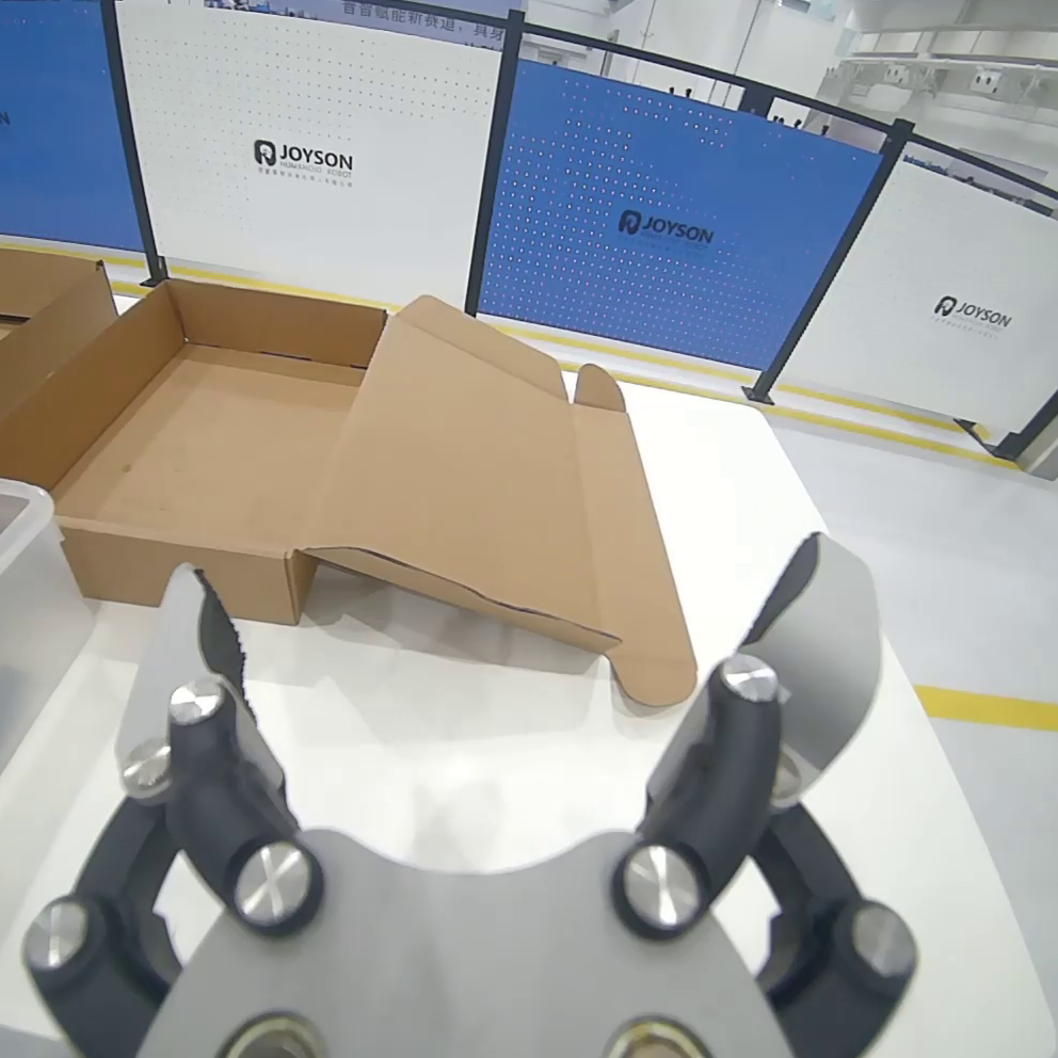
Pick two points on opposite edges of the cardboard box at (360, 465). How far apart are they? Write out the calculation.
True size: about 47.7 cm
Edges: (26, 401), (656, 523)
Apparent size = sqrt((656 - 26)^2 + (523 - 401)^2) = 642 px
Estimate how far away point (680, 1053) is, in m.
0.046
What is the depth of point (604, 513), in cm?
42.4
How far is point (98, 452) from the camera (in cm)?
38.8
